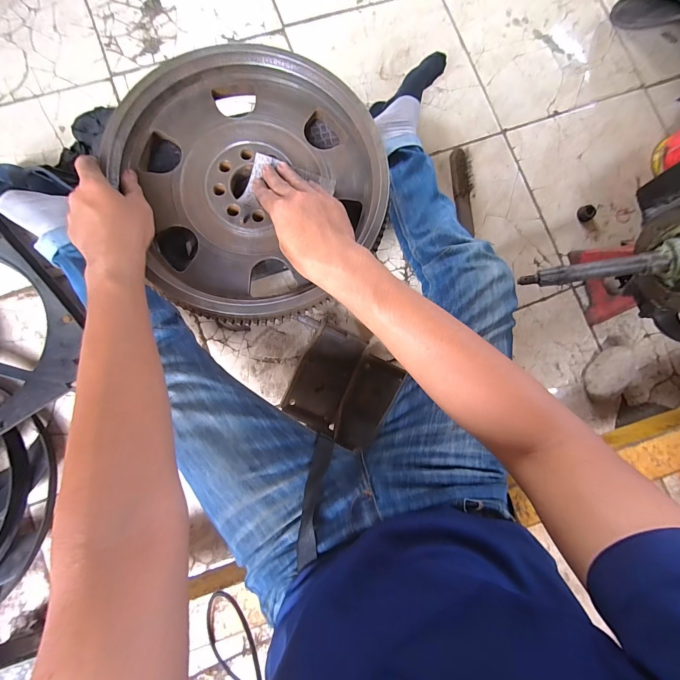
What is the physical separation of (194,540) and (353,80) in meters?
1.028

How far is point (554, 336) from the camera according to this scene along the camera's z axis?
739mm

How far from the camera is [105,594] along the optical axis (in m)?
0.175

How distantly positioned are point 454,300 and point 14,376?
0.861 metres

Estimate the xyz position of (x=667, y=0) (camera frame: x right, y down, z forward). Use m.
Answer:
(0.748, -0.776, 0.750)

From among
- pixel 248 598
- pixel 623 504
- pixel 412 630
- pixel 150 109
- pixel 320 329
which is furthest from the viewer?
pixel 320 329

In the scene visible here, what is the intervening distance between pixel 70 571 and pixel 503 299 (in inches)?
20.91

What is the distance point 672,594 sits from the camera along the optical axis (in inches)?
6.22

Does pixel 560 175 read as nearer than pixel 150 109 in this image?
No

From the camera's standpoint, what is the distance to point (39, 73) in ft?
2.291

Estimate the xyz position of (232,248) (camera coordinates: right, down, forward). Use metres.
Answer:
(-0.124, -0.106, 0.379)

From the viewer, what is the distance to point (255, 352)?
68.3 centimetres

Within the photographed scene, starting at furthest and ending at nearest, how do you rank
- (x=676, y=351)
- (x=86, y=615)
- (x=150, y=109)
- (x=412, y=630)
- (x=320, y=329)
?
(x=676, y=351) > (x=320, y=329) > (x=150, y=109) > (x=412, y=630) > (x=86, y=615)

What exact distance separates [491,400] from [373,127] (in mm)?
323

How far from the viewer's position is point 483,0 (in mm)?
793

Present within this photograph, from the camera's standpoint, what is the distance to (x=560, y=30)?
0.801m

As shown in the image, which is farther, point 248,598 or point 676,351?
point 676,351

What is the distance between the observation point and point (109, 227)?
0.998ft

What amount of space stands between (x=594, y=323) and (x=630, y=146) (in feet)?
1.484

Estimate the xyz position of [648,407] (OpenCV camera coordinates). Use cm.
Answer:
(69.3, 15.3, 73.8)

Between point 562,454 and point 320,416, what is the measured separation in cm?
48.6

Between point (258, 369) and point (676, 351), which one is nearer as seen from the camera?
point (258, 369)

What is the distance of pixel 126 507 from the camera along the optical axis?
0.678 ft
